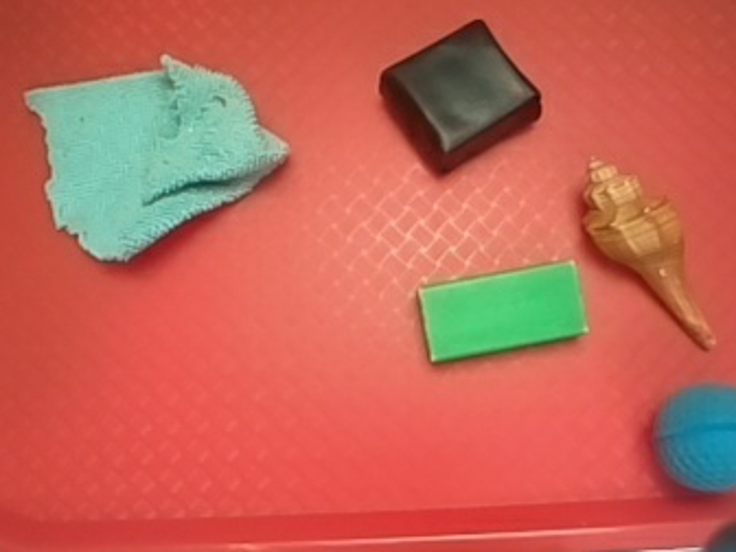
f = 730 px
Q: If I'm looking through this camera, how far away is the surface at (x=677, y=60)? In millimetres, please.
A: Around 292 millimetres
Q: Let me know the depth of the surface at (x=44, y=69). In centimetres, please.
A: Around 30.7 centimetres
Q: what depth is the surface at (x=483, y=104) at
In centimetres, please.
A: Around 26.9 centimetres
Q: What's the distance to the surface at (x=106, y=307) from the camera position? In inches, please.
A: Around 11.2 inches
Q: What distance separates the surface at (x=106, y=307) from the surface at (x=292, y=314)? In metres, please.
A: Around 0.072 metres
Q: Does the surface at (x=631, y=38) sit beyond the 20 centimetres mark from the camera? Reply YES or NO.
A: YES
